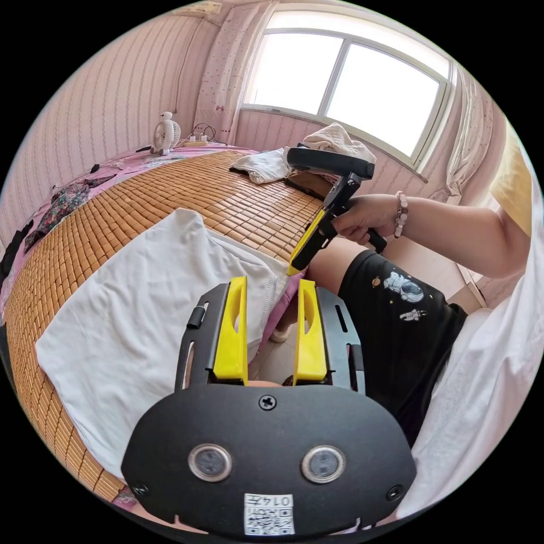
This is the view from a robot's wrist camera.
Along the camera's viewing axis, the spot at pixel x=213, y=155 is 28.1 inches out.
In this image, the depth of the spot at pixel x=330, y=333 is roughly 3.0 inches.
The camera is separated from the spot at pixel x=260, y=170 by 20.3 inches.
